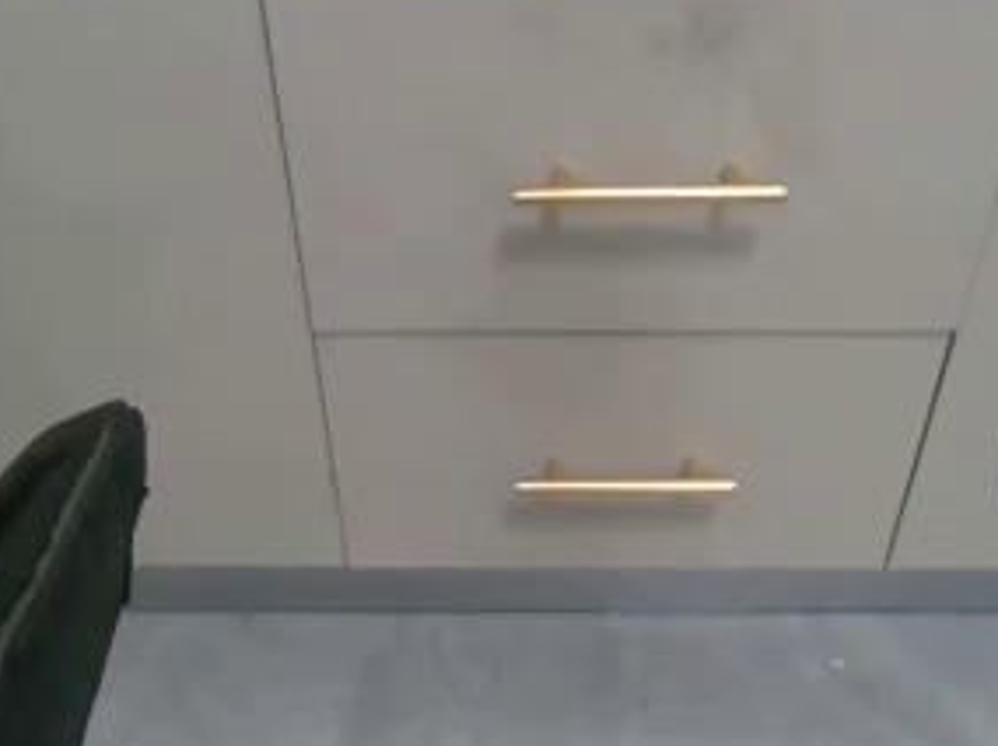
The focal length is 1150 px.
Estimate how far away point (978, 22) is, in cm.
57.1
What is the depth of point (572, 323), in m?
0.690
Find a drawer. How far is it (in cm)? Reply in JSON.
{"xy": [793, 415], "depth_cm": 73.6}
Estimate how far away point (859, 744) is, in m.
0.842
